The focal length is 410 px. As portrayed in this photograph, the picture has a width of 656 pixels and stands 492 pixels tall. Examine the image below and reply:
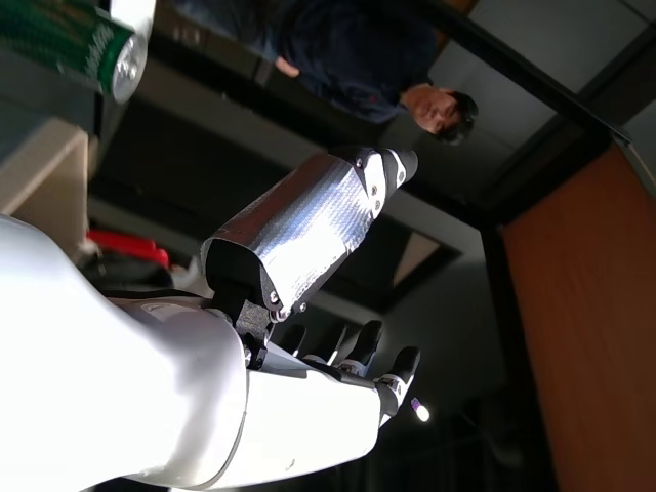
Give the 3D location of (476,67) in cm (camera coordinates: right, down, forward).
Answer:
(75.4, -94.3, 208.1)

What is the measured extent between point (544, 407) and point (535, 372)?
60mm

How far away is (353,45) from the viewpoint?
1.470 m

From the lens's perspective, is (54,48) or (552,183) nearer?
(54,48)

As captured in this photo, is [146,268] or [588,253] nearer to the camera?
[588,253]

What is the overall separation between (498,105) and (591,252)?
1845mm

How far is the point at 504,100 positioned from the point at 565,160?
1649mm

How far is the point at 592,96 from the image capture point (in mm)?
2120

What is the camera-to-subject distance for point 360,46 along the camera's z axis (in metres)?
1.472

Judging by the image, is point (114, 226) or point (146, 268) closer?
point (146, 268)

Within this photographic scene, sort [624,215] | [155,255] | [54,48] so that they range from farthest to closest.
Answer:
[155,255]
[624,215]
[54,48]

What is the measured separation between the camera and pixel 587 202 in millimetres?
668

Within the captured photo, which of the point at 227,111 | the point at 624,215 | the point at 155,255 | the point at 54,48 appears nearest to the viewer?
the point at 54,48

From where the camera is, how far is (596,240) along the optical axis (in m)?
0.620

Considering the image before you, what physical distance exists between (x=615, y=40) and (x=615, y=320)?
2.049 metres

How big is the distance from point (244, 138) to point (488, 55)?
1741 mm

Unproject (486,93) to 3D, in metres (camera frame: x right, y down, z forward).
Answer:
(0.842, -0.840, 2.174)

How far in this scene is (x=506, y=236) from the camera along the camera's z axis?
0.857 metres

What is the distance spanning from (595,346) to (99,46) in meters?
0.641

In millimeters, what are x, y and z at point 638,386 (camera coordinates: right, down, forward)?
(358, 161, 465)

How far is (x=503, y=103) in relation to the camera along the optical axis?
2.190 m

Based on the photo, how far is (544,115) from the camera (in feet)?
7.143

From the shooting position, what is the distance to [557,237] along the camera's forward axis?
0.708 metres
